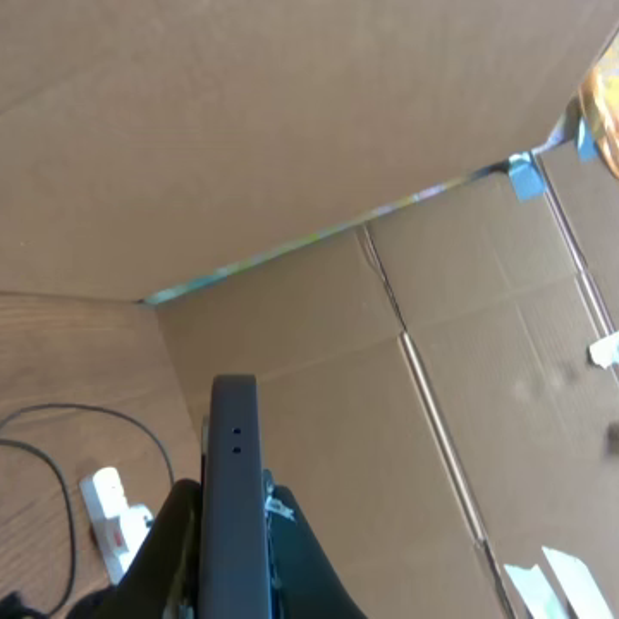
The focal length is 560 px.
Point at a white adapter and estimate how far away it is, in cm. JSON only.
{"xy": [121, 521], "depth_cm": 69.2}
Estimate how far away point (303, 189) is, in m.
0.753
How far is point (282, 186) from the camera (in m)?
0.708
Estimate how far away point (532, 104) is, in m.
0.742
